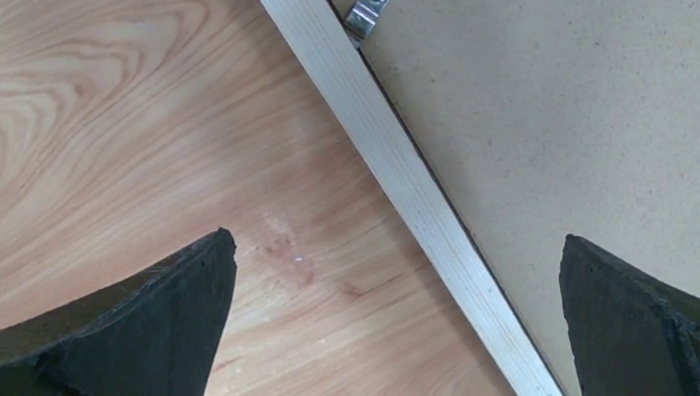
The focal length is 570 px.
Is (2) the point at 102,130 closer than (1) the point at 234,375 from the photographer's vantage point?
Yes

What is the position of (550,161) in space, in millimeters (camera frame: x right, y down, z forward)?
(75, -14, 207)

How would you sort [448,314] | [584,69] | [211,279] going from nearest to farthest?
[211,279], [584,69], [448,314]

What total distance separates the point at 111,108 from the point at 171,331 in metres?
0.133

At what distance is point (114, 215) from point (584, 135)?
183 millimetres

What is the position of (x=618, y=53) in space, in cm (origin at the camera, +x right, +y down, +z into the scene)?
(9.5, -5.1, 19.1)

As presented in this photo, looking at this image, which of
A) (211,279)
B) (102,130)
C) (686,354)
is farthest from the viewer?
(102,130)

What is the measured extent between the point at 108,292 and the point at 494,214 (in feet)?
0.497

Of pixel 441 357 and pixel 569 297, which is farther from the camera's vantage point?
pixel 441 357

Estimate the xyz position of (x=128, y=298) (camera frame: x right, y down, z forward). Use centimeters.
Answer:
(-3.7, 1.7, 10.1)

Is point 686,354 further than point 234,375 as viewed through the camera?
No

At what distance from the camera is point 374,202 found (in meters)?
0.230

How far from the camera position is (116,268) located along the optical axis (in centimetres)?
24.0

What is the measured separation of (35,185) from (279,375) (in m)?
0.125

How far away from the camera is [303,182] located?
0.228 m

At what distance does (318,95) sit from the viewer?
216 millimetres

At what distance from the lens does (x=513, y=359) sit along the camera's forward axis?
0.218 metres

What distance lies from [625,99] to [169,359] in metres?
0.173

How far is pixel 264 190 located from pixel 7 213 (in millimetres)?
99

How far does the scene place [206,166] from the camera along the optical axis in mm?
226

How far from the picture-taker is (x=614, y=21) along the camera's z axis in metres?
0.186

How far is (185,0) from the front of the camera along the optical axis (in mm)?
205

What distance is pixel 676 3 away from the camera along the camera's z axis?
0.600ft
